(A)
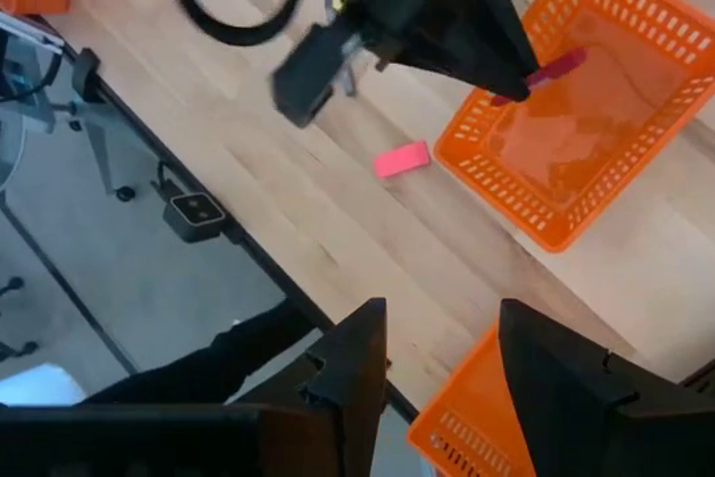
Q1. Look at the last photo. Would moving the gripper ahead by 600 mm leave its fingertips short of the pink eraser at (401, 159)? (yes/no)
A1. No.

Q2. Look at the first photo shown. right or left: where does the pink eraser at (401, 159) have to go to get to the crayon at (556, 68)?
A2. Right.

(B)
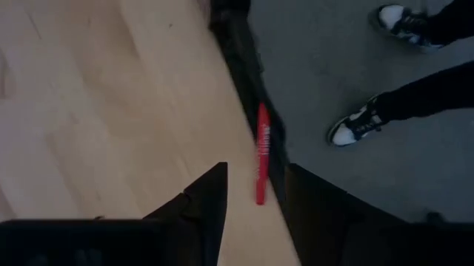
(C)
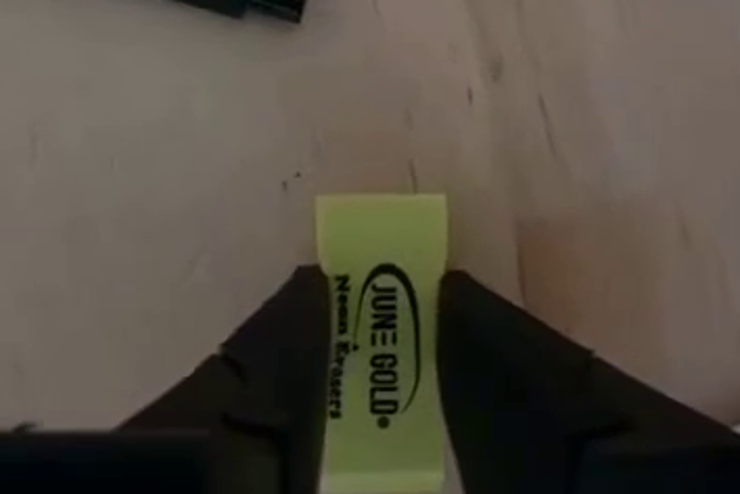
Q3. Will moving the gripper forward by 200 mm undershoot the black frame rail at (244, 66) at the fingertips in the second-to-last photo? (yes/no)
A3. No.

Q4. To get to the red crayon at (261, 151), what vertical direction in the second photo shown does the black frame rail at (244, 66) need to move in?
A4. Down.

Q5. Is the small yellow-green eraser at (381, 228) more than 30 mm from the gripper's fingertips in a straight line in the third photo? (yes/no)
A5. No.

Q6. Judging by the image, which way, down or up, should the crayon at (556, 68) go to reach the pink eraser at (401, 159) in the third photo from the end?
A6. Down.

